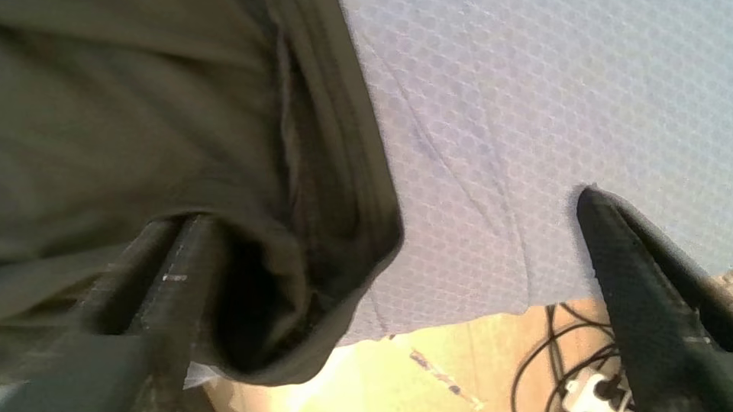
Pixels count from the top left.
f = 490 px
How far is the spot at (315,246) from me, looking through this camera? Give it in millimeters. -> 241
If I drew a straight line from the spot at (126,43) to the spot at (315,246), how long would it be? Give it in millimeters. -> 122
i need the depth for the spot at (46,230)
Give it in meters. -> 0.211
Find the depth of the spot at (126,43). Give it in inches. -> 8.1
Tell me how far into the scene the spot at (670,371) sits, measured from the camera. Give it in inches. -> 3.2
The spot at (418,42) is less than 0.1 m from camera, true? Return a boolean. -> False
